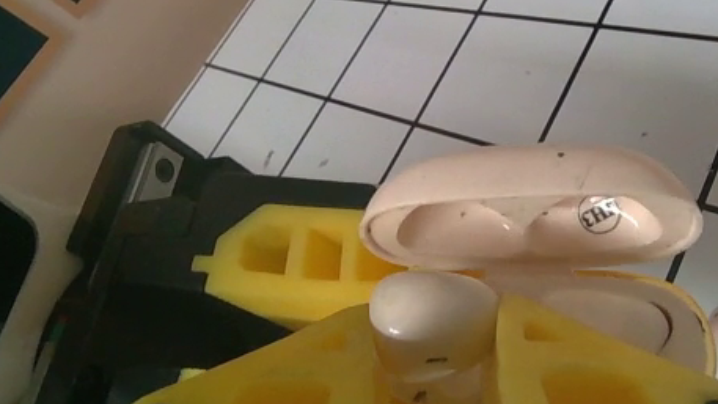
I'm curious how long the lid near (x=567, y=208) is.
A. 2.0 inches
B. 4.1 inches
A
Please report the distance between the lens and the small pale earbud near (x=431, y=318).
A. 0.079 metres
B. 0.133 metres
A
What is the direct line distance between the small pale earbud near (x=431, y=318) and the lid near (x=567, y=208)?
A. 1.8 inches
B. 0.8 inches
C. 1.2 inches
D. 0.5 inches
C
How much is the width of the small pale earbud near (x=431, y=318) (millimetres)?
16 millimetres
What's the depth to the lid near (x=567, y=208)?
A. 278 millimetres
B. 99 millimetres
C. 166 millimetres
B
